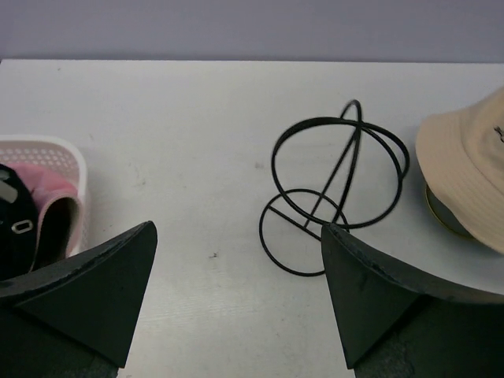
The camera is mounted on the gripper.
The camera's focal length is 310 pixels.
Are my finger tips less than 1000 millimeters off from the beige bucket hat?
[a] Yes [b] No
[a]
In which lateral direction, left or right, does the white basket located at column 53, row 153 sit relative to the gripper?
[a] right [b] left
[b]
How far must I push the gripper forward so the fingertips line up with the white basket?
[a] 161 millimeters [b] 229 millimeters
[b]
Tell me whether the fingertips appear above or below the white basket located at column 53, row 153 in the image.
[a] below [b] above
[a]
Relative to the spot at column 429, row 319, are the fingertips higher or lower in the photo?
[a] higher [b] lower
[a]
